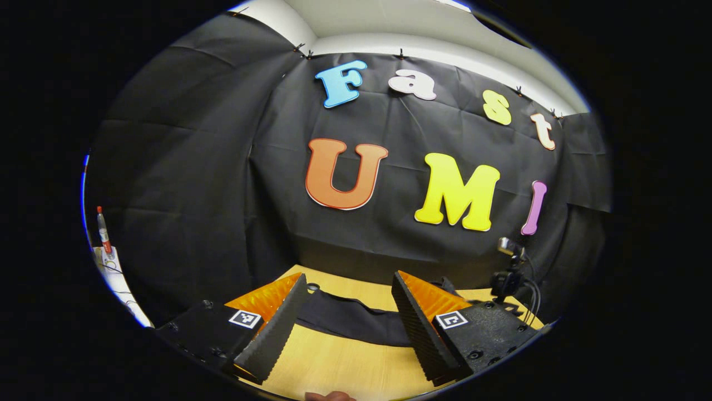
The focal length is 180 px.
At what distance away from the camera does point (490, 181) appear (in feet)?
1.760

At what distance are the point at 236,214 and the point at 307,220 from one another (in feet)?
0.992

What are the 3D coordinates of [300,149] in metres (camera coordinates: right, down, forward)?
(-0.209, -0.238, 0.638)

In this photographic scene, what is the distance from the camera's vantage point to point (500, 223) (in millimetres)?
532

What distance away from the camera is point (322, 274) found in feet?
2.137

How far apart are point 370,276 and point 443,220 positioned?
0.361 m

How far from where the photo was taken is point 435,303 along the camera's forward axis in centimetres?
8.4

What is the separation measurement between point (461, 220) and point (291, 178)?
2.167ft

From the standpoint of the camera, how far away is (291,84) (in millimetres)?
607

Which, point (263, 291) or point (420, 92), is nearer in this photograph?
point (263, 291)

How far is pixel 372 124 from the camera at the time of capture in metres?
0.613

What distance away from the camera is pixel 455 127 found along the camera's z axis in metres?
0.559

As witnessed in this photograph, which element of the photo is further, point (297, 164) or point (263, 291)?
point (297, 164)

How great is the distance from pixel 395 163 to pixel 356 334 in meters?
0.611

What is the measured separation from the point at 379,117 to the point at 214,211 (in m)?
0.745

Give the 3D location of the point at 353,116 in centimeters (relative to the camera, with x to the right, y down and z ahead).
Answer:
(-0.2, -39.1, 62.3)

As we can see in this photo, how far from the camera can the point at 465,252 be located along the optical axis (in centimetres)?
55.5

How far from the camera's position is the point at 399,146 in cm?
59.7

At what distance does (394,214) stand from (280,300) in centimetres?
54.0

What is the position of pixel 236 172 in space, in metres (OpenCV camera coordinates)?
(-0.460, -0.137, 0.578)

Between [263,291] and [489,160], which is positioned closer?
[263,291]
